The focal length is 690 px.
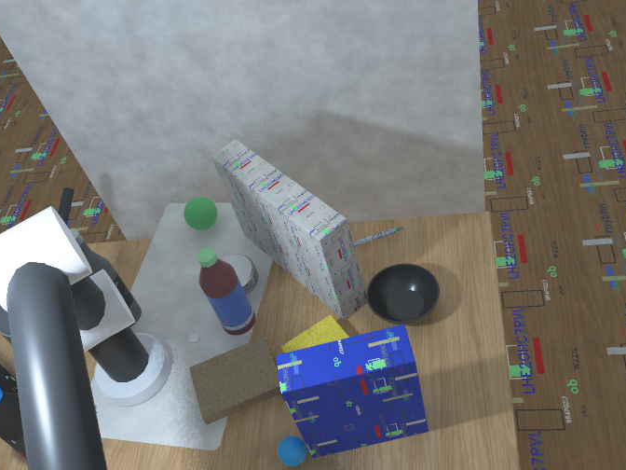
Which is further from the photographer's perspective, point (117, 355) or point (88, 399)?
point (117, 355)

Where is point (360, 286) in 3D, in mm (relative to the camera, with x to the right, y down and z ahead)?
(78, 86, 1156)

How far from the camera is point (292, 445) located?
1.007 metres

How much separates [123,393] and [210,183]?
74.4 centimetres

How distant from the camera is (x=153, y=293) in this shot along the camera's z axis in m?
1.310

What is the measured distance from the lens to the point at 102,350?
1073mm

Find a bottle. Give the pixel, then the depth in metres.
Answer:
(224, 293), 1.119 metres

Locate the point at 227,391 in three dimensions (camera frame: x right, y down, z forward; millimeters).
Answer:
(-137, 250, 1111)

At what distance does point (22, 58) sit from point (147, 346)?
752 millimetres

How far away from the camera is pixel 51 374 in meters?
0.714

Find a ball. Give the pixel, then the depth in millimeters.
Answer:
(200, 213), 1345 millimeters

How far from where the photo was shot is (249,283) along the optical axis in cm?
124.2

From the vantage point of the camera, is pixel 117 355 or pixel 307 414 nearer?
pixel 307 414

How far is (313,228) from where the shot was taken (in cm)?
104.0

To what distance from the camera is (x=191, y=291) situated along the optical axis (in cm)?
129.3

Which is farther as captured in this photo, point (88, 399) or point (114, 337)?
point (114, 337)

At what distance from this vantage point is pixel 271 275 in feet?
4.198

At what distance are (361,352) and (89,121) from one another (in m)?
1.035

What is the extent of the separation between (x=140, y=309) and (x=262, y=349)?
0.277m
